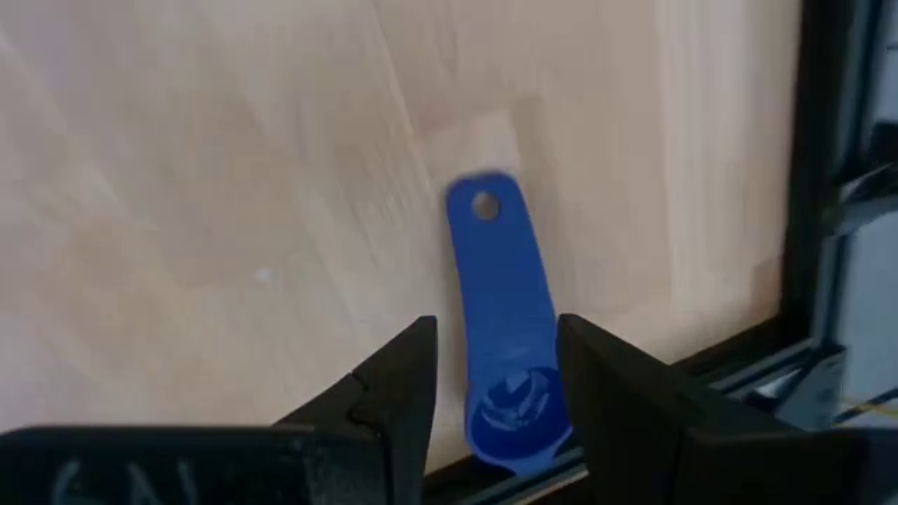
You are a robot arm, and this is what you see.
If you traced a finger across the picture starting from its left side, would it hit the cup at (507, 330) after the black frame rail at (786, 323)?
no
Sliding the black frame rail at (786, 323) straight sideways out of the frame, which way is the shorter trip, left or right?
right
